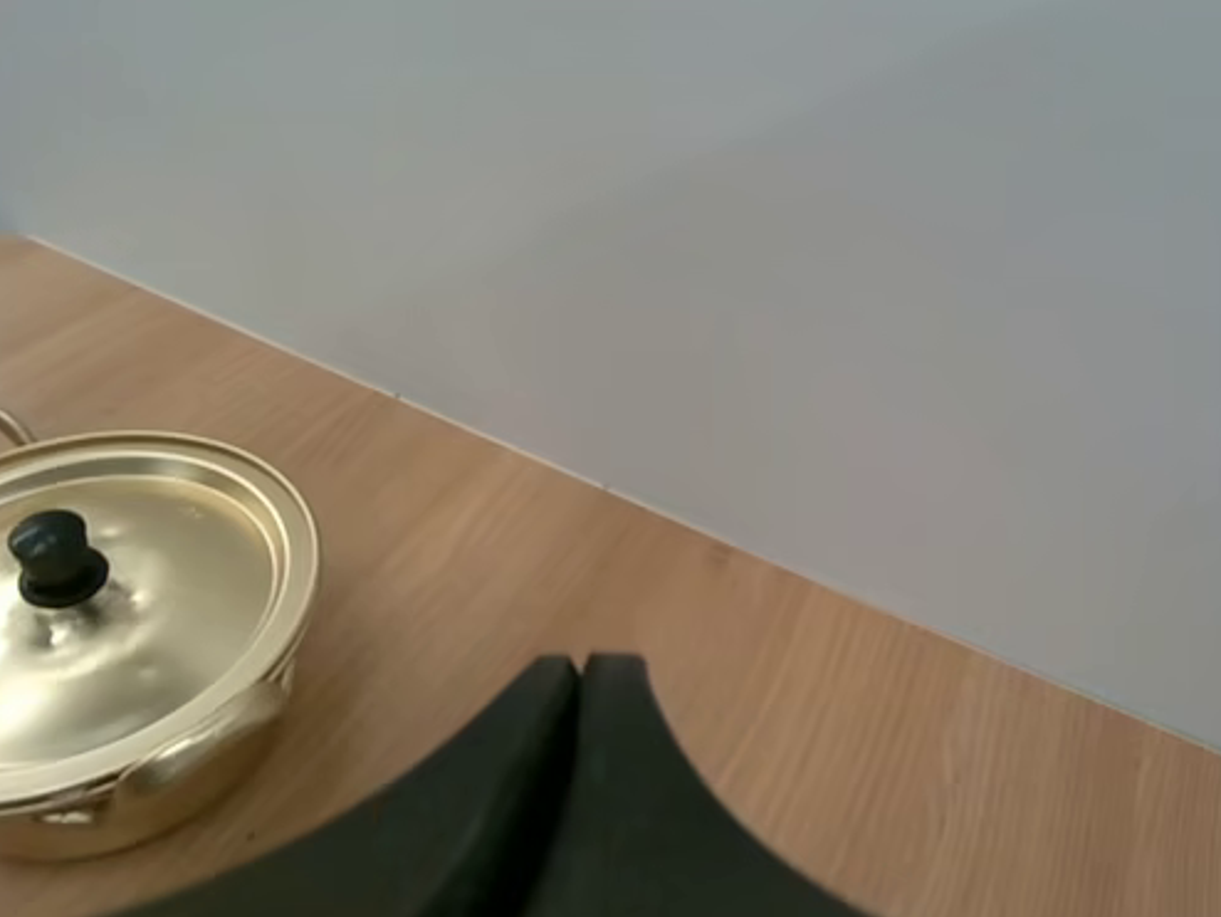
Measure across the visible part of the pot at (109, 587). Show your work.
Real size ≈ 16.3 cm
Edges: (108, 433), (108, 851)
Size in the image = 851 − 433 = 418 px
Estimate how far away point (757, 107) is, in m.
0.355
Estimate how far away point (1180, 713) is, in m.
0.427
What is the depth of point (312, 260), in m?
0.515
